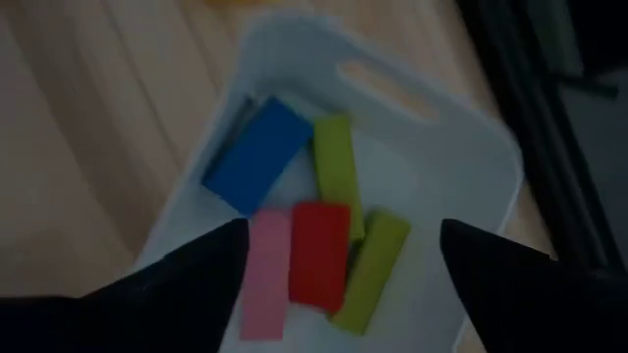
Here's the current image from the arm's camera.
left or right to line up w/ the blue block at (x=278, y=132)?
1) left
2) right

1

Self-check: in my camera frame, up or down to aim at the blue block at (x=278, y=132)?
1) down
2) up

2

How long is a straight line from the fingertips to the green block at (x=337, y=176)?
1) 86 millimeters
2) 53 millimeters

1

